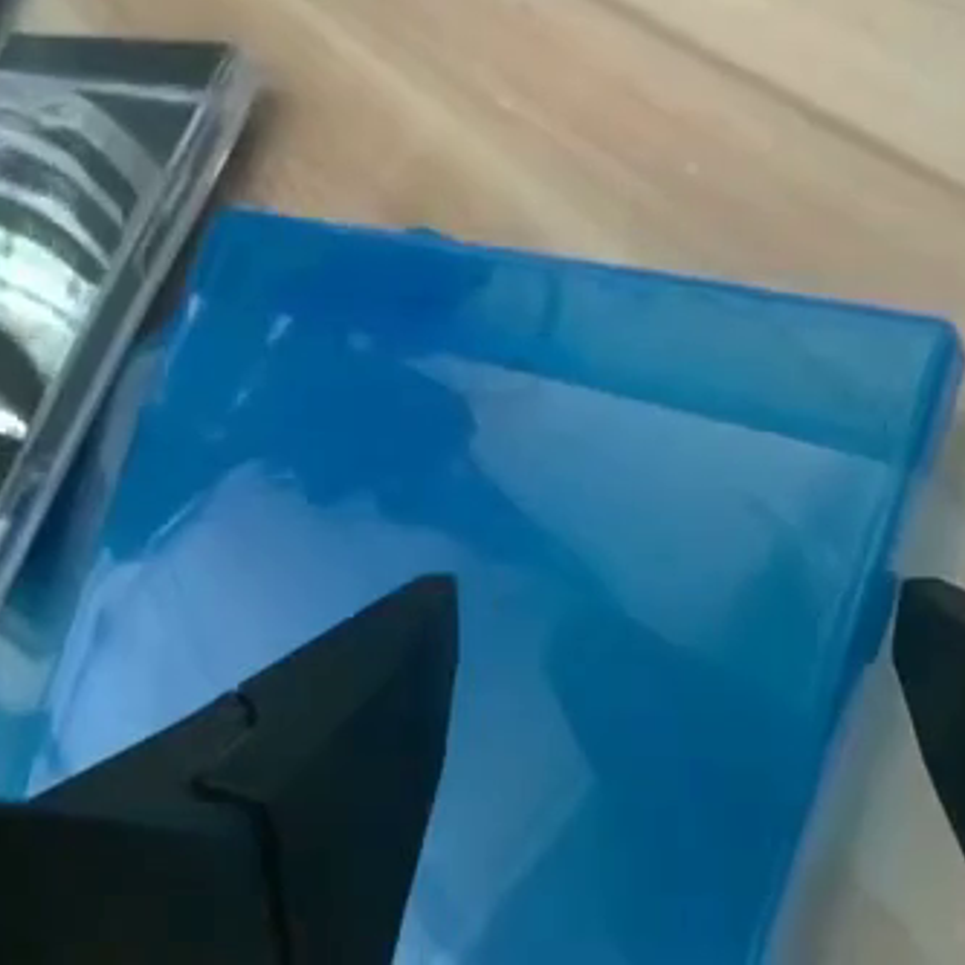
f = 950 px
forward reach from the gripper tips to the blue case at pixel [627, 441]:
3.4 centimetres
